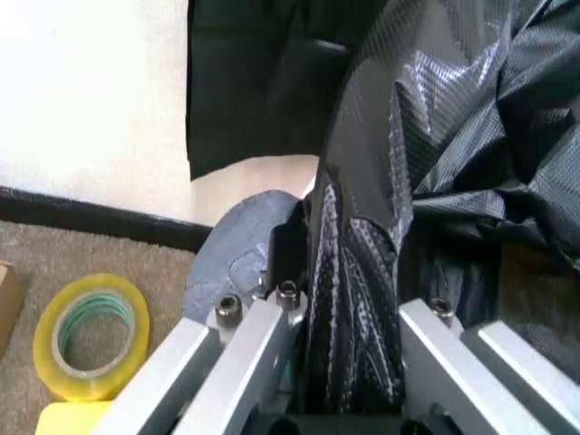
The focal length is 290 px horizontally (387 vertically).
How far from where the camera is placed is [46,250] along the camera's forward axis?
43.2cm

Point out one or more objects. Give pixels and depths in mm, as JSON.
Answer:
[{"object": "yellow tape roll", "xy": [91, 336], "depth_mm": 406}]

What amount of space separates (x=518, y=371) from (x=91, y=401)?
0.422 metres

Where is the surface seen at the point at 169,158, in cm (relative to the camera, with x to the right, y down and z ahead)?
(-16.0, -6.2, 39.5)

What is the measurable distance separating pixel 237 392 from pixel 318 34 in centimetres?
26.5

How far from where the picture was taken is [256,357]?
0.072 m

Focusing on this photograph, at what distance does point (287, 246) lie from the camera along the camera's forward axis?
11.8 centimetres

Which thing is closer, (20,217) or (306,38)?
(306,38)

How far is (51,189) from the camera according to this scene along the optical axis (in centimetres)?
41.2

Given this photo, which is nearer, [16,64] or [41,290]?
[16,64]

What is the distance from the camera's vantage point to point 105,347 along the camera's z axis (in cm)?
40.6

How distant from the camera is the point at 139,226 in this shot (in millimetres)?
471

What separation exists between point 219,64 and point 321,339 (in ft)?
0.796

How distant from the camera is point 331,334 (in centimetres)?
8.7

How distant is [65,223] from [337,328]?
51.0 centimetres

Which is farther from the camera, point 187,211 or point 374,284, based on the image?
point 187,211

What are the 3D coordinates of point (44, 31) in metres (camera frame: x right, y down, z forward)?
(-0.233, -0.135, 0.278)

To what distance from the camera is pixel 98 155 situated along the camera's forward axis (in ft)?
1.245
